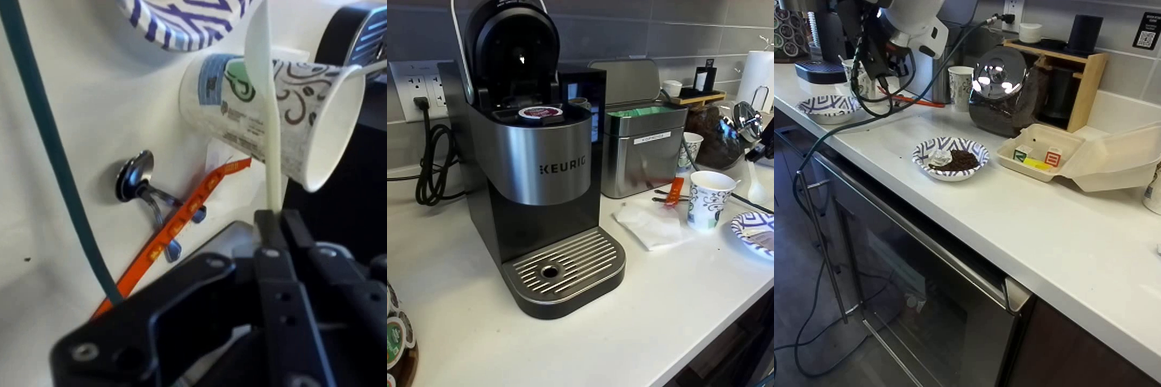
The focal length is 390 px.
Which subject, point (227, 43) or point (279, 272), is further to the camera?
point (227, 43)

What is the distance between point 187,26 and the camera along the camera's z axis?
9.12 inches

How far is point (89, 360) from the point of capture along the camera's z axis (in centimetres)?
8.3

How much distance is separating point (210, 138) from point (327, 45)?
0.733 ft

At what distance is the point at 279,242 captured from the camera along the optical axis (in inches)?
5.37

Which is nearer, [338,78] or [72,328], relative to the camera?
[338,78]

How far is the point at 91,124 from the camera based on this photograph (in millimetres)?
238

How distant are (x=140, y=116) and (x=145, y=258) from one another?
0.116 m

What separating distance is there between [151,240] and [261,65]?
0.642 ft

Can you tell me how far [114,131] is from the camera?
0.255 m

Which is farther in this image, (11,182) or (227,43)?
(227,43)

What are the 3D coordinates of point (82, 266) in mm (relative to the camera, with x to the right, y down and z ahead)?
(-78, 51, 278)

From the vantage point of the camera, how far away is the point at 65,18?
0.199 m

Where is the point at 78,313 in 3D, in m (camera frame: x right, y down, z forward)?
(-0.085, 0.089, 0.295)

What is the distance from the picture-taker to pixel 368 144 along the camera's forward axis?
1.547 ft

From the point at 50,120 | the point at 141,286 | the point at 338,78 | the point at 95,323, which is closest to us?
the point at 95,323

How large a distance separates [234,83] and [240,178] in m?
0.171

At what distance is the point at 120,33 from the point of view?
22.9cm

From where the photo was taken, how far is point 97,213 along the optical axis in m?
0.273

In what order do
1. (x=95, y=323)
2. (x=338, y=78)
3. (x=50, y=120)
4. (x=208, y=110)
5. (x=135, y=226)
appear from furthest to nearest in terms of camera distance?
(x=135, y=226), (x=208, y=110), (x=338, y=78), (x=50, y=120), (x=95, y=323)

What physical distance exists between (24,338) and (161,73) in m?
0.198

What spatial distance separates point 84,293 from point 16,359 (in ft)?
0.192

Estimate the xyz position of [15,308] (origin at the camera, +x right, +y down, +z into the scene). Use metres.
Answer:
(-0.109, 0.071, 0.244)
